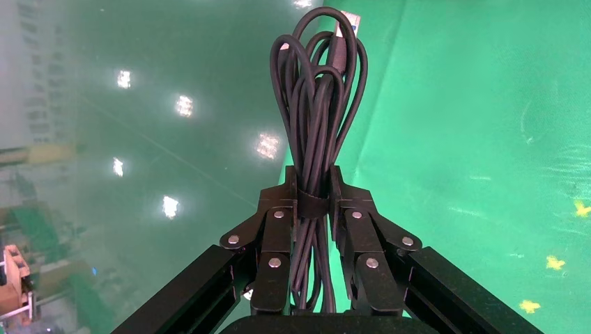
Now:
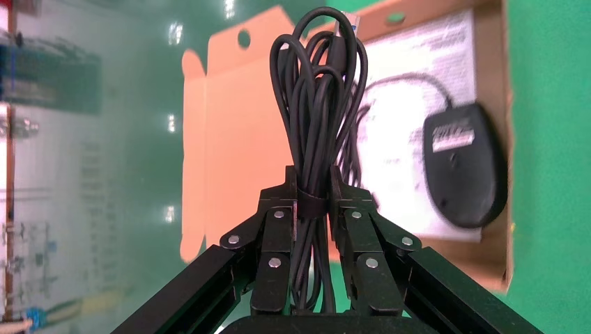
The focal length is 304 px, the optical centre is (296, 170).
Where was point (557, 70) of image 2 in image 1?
out of view
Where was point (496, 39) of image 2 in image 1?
out of view
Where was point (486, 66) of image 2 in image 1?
out of view
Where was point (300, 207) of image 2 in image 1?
moved
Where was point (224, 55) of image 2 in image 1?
out of view
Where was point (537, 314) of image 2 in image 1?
[506, 37]
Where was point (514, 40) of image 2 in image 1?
out of view
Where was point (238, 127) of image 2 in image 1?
out of view
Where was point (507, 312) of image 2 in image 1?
on the gripper
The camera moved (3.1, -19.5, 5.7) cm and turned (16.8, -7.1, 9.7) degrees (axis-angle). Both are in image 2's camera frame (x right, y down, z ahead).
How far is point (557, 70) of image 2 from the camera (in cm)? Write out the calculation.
Same point in image 1: out of view, so can't triangulate
Estimated depth ≈ 23.2 cm
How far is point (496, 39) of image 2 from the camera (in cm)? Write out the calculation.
Same point in image 1: out of view, so can't triangulate
Estimated depth ≈ 25.2 cm
